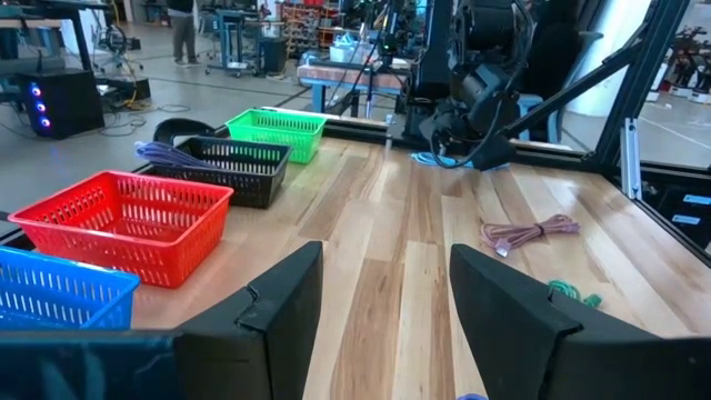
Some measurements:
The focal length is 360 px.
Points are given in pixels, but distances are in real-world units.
From point (22, 270) to point (154, 290) it is 0.091m.
Point (621, 60) sits 0.616m from the camera.
In this photo, of point (154, 290) and point (383, 258), the more distant one is point (383, 258).
Checking point (214, 378) against point (439, 296), the one with less depth is point (214, 378).
Along the camera's viewing axis, point (346, 97) is 2.021m out.
Point (621, 60) and point (346, 97) sit about 1.539m from each other.
The z-distance from the camera to point (22, 270) is 0.260m.
